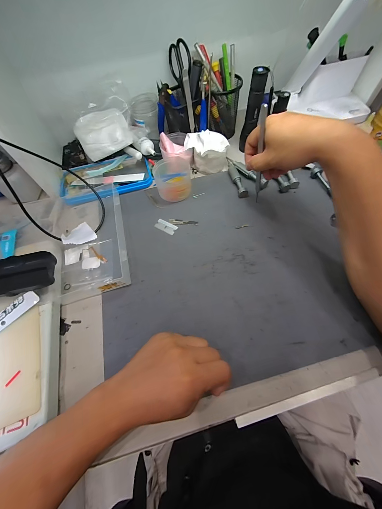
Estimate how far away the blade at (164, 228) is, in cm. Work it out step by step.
Edge pixels: (157, 222), (175, 231)
True size across the view ≈ 3.5 cm
Apparent size = sqrt((175 - 157)^2 + (231 - 222)^2) = 20 px
Focal length ≈ 200 px
Distance = focal length * true size / apparent size = 200 * 3.5 / 20 = 35.0 cm
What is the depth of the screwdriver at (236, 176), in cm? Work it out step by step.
Edge pixels: (227, 159), (246, 197)
True size across the view ≈ 8.3 cm
Apparent size = sqrt((246 - 227)^2 + (197 - 159)^2) = 42 px
Distance = focal length * true size / apparent size = 200 * 8.3 / 42 = 39.5 cm
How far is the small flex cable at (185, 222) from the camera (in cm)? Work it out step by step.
Edge pixels: (169, 222), (198, 222)
True size across the view ≈ 4.9 cm
Apparent size = 198 - 169 = 29 px
Distance = focal length * true size / apparent size = 200 * 4.9 / 29 = 33.8 cm
